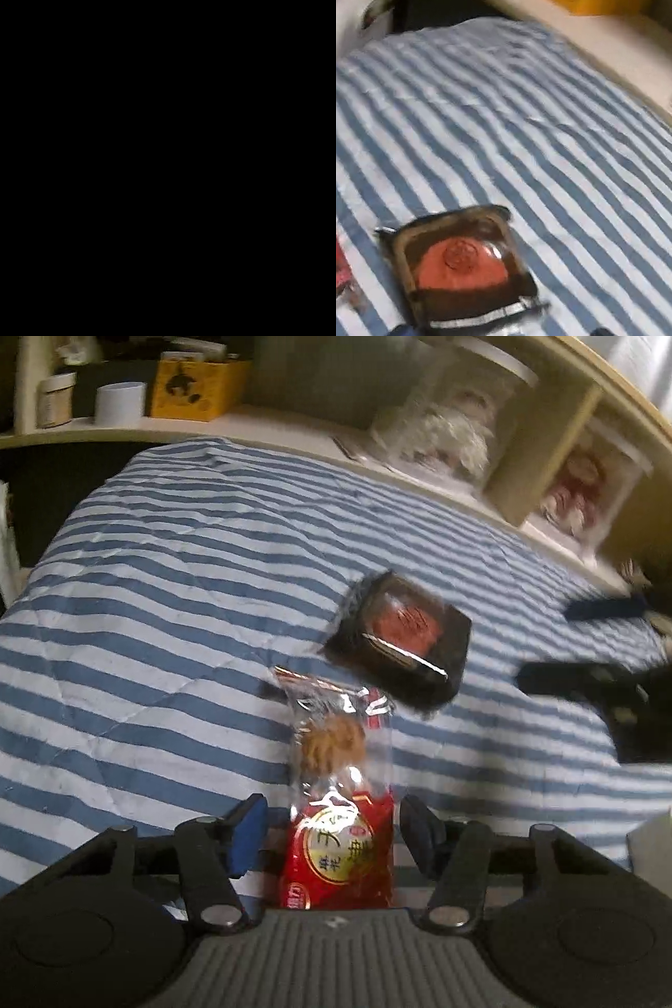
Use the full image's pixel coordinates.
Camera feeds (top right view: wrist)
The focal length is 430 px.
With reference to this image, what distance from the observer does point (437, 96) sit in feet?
1.139

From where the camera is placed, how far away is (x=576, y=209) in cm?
30.2

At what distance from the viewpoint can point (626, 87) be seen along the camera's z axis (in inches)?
17.42

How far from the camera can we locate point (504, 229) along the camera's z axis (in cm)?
24.3

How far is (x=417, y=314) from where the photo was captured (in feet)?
0.665

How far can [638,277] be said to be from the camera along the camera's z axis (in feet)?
0.900

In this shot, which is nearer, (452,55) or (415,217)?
(415,217)

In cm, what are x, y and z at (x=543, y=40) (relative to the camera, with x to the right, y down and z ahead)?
(4.3, -14.3, 46.2)

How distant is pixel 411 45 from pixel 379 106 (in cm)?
10.8

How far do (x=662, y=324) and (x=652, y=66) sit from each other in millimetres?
339

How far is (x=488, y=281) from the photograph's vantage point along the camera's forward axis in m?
0.222

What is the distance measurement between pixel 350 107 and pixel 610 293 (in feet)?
0.758

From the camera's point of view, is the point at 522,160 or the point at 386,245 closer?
the point at 386,245

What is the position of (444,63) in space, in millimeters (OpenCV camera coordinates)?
(-54, -98, 388)

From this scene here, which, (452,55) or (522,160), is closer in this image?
(522,160)

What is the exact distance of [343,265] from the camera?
21.5cm

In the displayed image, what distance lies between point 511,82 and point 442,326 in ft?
0.803

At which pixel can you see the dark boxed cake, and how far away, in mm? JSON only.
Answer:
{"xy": [461, 269], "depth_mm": 223}
